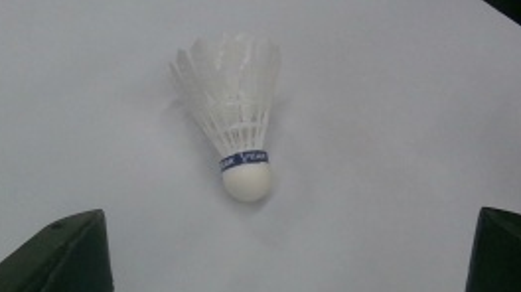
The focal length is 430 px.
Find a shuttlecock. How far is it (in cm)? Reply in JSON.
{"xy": [235, 115], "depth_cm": 22.0}
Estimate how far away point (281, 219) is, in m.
0.234
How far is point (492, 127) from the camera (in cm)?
31.6
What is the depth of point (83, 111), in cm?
23.5
